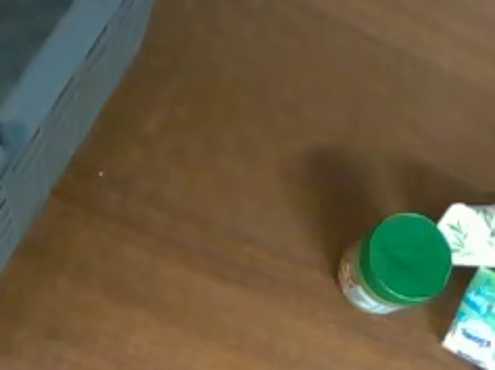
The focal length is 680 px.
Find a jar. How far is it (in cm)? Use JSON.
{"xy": [395, 266], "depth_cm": 50.1}
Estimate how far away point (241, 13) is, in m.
0.627
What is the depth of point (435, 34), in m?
0.677
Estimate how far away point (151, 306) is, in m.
0.526
